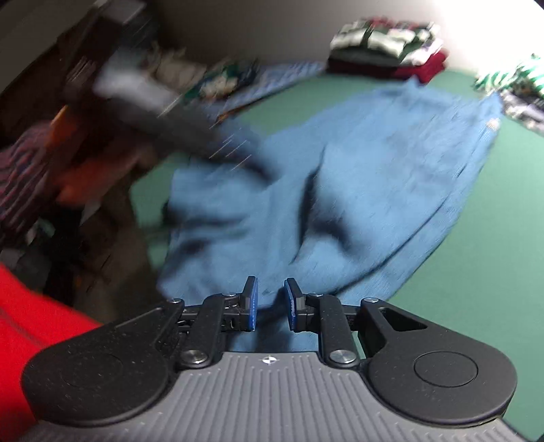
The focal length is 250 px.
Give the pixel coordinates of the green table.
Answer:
(492, 238)

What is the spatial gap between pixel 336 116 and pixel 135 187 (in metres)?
0.409

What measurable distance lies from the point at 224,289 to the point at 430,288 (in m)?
0.171

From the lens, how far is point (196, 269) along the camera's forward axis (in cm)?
24.5

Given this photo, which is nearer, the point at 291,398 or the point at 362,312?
the point at 291,398

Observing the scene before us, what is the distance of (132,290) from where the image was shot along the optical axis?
1283 mm

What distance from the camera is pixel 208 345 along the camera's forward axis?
0.061 metres

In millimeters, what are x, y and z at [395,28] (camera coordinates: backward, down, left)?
(-394, -432, -283)

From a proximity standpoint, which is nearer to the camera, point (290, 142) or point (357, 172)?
point (357, 172)

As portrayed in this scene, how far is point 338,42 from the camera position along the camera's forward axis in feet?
1.564

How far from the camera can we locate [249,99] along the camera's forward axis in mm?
688

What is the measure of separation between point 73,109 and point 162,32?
2128mm

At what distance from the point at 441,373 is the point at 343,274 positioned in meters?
0.128

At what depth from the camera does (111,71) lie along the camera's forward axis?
114 mm

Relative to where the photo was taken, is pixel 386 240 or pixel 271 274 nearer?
pixel 386 240

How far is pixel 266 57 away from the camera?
1.013 metres

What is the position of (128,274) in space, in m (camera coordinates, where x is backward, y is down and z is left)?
(-1.396, 0.344, 0.895)

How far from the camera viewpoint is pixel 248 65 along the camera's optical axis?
2.824 feet
